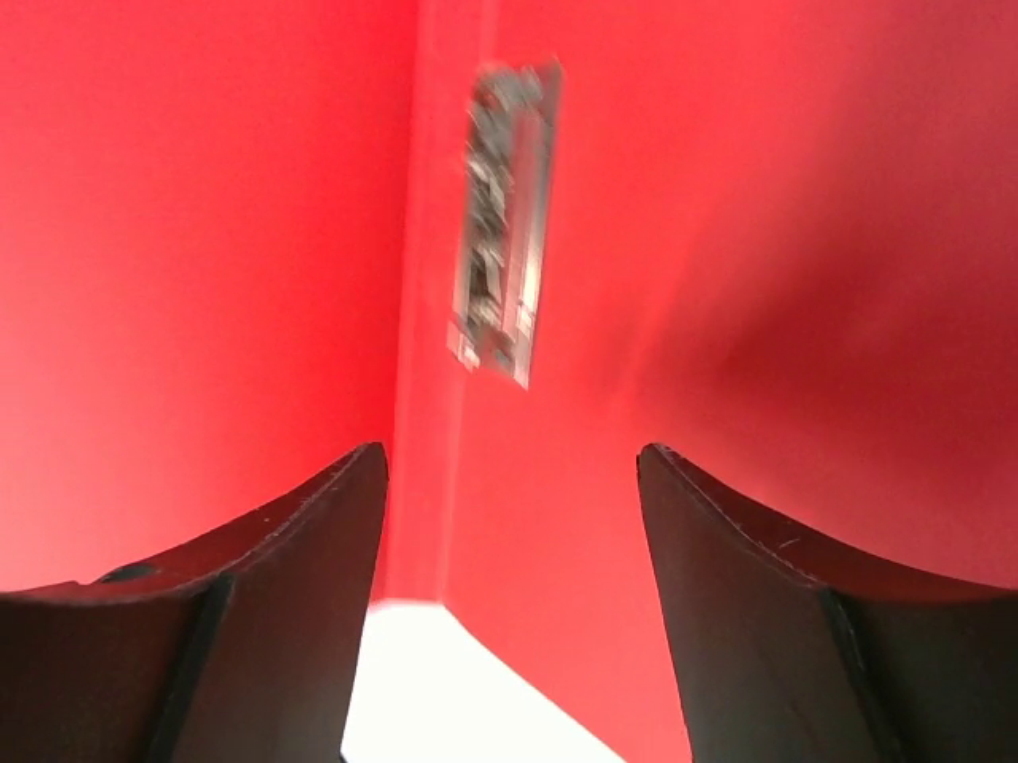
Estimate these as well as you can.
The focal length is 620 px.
> Along its longest axis, how long is the clip? [meters] Tell me briefly.
Around 0.094m, longest side.
> Can you tell how far the clip is from the camera? [meters] Tell me briefly.
Depth: 0.197m.
